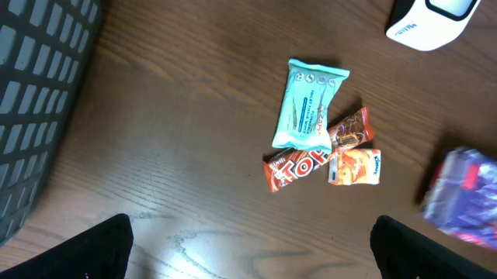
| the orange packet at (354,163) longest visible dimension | 7.4 centimeters. |
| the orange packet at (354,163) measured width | 5.1 centimeters. |
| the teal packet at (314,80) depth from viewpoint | 34.6 centimeters. |
